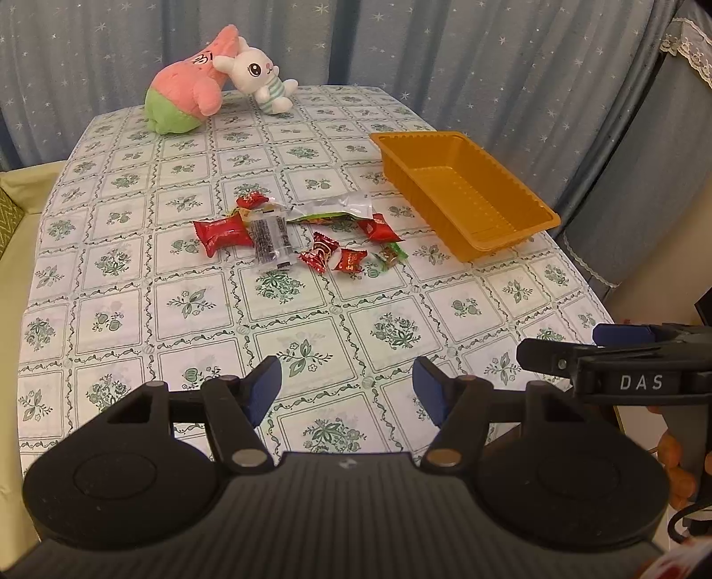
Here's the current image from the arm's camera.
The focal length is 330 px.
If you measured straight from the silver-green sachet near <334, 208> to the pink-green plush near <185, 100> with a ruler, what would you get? 35.3cm
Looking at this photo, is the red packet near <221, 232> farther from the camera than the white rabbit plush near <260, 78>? no
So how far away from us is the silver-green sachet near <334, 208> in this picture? 42.5cm
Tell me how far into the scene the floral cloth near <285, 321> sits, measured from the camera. 33.8cm
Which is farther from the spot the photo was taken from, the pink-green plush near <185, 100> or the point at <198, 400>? the pink-green plush near <185, 100>
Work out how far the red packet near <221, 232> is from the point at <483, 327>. 32.7cm
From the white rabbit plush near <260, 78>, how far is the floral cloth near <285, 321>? 49.6cm
